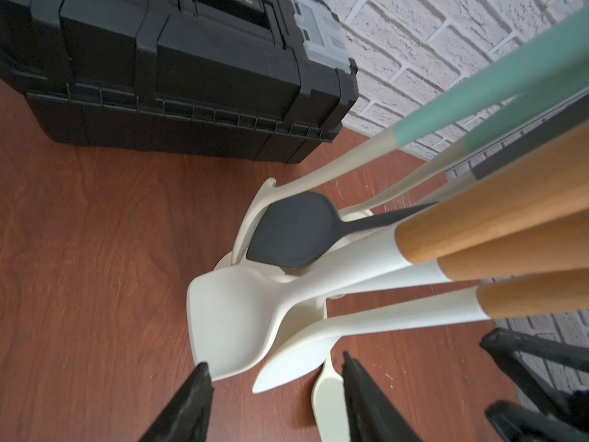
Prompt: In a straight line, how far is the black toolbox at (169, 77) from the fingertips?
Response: about 28.1 centimeters

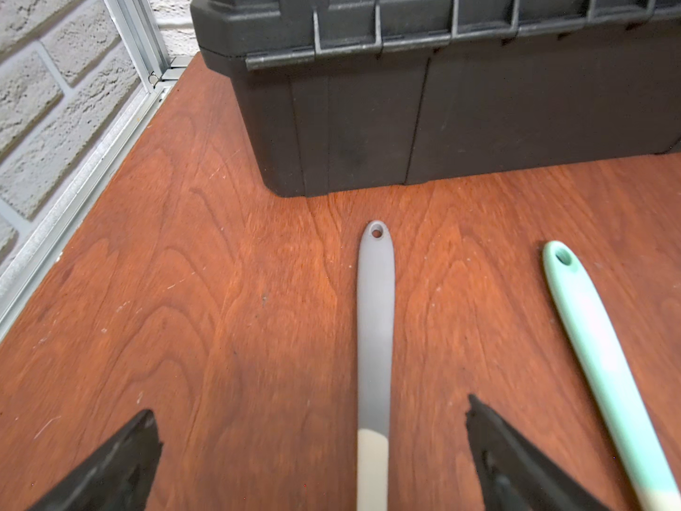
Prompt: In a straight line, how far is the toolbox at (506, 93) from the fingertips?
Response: about 17.1 centimeters

